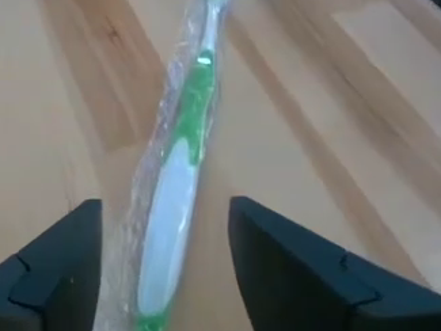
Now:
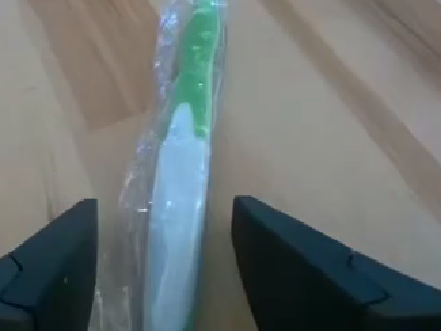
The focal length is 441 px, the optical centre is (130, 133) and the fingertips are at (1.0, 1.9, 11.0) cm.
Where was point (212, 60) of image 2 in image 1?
[207, 106]
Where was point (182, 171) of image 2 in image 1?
[175, 189]
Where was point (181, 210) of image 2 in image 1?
[173, 217]
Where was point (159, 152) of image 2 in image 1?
[159, 175]
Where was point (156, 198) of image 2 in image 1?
[154, 207]
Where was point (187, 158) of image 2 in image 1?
[180, 179]
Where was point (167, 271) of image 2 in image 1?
[158, 261]
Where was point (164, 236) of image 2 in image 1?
[158, 237]
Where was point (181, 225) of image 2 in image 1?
[171, 229]
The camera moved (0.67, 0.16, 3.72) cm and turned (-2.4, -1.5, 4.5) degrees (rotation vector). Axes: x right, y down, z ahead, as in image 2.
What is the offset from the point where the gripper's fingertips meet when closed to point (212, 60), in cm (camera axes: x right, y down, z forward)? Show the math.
Same point in image 1: (207, 106)
Lens distortion: small
Corrected for the turn = (207, 106) rotated by (2.4, 1.5, -4.5) degrees = (216, 81)
Shift in y = 81 - 60 = 21 px
Pixels from centre = 81 - 133 = -52 px
Depth = (focal length * move down - pixels from centre * move ahead) / shift = (441 * 0.16 - (-52) * 3.72) / 21 = (70.56 - (-193.44)) / 21 = 264 / 21 = 12.6 cm
Right of the camera = (x - centre x) * depth / focal length = (212 - 130) * 12.6 / 441 = 2.3 cm
Down from the camera = (y - centre y) * depth / focal length = (60 - 133) * 12.6 / 441 = -2.1 cm
Offset = (right, down, depth) - fingertips = (2.3, -2.1, 12.6) - (1.0, 1.9, 11.0) = (1.3, -4.0, 1.6) cm
Would the fingertips close on that exact spot? no
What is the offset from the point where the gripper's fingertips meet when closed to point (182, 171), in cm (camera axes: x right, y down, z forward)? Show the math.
Same point in image 1: (175, 189)
Lens distortion: small
Corrected for the turn = (175, 189) rotated by (2.4, 1.5, -4.5) degrees = (190, 166)
Shift in x = 190 - 182 = 8 px, too small to triangulate
Depth by eye: about 11.0 cm
Right of the camera = (x - centre x) * depth / focal length = (182 - 130) * 11.0 / 441 = 1.3 cm
Down from the camera = (y - centre y) * depth / focal length = (171 - 133) * 11.0 / 441 = 0.9 cm
Offset = (right, down, depth) - fingertips = (1.3, 0.9, 11.0) - (1.0, 1.9, 11.0) = (0.3, -1.0, 0.0) cm
Would the fingertips close on that exact spot? yes
